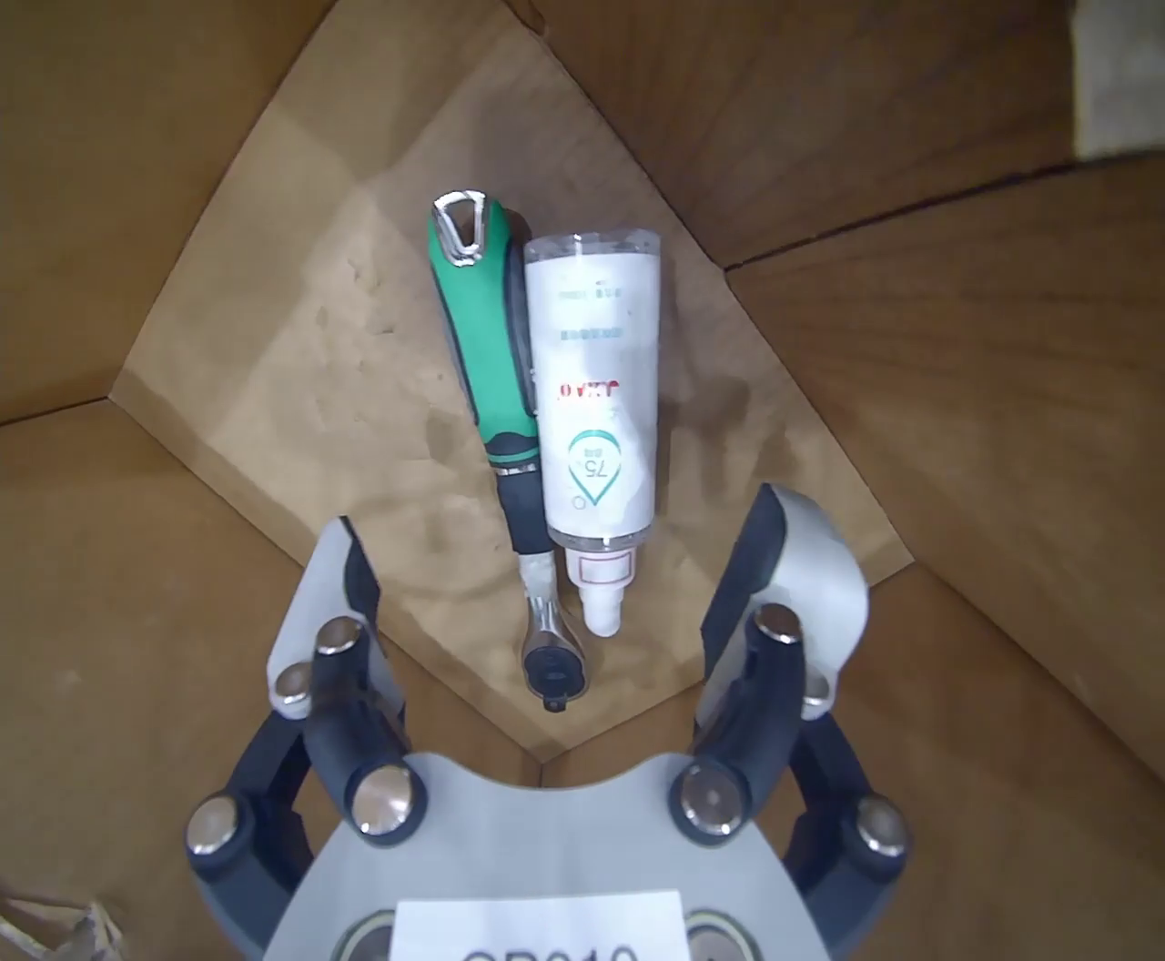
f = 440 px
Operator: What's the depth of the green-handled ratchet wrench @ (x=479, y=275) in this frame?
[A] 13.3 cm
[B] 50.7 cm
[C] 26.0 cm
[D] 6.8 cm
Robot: [A] 13.3 cm
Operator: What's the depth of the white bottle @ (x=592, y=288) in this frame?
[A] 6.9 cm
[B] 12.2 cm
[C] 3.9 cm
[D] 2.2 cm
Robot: [B] 12.2 cm
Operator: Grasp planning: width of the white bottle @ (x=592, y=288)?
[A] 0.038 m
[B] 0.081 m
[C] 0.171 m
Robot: [A] 0.038 m
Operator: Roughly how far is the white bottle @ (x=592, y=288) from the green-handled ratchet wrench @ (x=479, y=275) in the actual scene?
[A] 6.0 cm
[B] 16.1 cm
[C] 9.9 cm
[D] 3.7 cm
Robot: [D] 3.7 cm
